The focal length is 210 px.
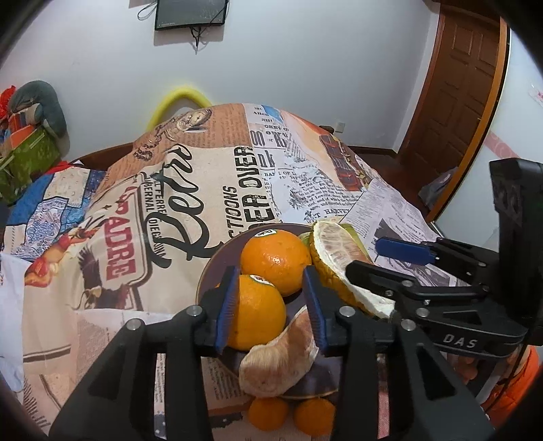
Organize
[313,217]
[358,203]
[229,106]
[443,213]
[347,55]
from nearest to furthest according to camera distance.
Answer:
[313,217] → [358,203] → [229,106] → [443,213] → [347,55]

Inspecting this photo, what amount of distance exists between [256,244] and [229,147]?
0.958ft

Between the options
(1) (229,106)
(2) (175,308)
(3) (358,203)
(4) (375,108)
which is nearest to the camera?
(2) (175,308)

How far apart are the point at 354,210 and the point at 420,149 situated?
2028 mm

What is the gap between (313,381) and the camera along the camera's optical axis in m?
0.135

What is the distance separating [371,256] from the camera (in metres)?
0.249

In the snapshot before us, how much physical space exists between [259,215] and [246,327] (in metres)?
0.189

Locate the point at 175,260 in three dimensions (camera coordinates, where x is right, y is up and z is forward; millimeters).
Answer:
(-104, -45, 206)

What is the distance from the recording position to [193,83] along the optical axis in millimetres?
1016

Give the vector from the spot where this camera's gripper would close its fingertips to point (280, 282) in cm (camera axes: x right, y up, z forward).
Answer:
(0.7, -1.8, 3.8)

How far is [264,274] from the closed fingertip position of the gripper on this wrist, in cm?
4.0

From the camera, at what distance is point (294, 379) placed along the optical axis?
12.3 centimetres

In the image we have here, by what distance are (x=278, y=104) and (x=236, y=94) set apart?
0.312 metres

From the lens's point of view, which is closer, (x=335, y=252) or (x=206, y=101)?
(x=335, y=252)

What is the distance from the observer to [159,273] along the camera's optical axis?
0.188 m

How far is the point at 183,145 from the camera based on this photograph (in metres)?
0.377

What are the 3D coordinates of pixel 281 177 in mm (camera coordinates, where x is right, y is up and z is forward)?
(18, 77, 382)

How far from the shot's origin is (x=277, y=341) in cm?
13.7

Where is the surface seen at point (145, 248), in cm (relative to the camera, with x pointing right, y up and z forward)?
(-15.3, -3.6, 21.8)

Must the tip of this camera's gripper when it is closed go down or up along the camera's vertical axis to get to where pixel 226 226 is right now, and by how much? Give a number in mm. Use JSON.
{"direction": "up", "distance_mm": 25}

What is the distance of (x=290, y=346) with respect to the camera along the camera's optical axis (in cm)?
13.9

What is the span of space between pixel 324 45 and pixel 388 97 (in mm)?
858

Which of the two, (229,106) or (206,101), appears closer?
(229,106)

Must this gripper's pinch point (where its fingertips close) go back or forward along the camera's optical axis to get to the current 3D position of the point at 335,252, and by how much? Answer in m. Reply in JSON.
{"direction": "forward", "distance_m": 0.049}

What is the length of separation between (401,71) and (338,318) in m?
2.214

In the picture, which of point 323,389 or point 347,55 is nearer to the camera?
point 323,389

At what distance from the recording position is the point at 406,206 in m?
0.366
